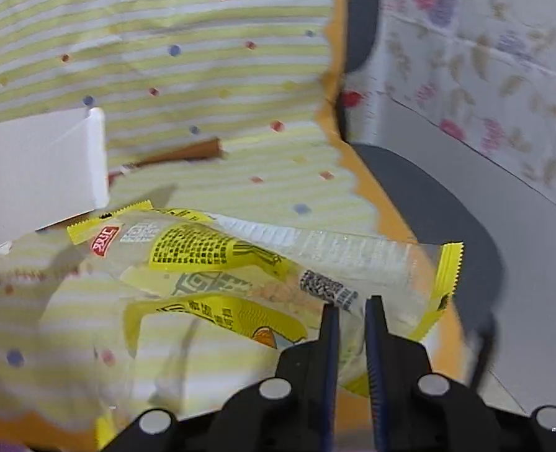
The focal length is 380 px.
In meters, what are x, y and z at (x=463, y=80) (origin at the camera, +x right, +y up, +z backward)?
(0.314, 0.257, -0.576)

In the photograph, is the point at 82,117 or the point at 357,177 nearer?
the point at 82,117

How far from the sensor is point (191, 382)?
0.24 metres

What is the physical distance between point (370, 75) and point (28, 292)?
0.79 metres

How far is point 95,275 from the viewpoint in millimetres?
311

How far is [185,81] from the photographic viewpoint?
0.48m

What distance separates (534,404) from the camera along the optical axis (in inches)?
21.97

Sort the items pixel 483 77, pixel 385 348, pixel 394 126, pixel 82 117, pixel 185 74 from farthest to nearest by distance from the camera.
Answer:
1. pixel 394 126
2. pixel 483 77
3. pixel 185 74
4. pixel 82 117
5. pixel 385 348

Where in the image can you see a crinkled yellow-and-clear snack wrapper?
(248,262)

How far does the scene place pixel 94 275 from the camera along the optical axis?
1.019 ft

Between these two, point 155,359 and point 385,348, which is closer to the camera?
point 385,348

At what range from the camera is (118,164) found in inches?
20.61

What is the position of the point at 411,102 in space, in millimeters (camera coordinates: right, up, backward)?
(273, 261, -735)

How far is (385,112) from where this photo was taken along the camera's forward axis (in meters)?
0.84

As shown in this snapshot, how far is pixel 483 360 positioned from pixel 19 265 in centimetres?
46.1

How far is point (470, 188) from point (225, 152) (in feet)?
1.43

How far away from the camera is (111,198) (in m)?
0.42

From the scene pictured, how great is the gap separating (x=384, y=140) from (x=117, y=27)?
659 millimetres
